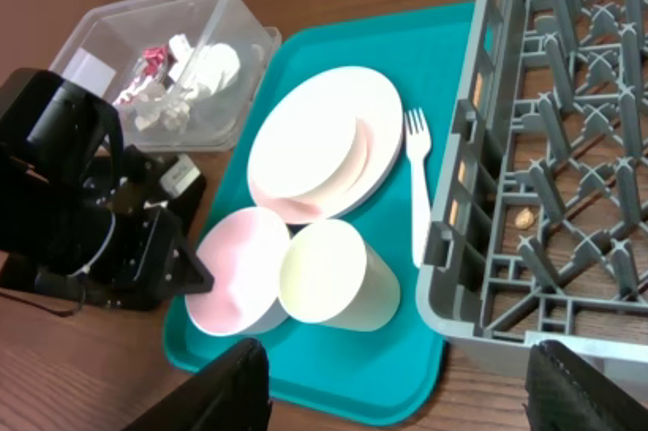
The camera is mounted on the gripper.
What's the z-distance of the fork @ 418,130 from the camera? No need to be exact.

49 cm

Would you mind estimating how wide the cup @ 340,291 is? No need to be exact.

9 cm

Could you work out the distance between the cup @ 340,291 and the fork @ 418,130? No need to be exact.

19 cm

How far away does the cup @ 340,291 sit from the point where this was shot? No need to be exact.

36 cm

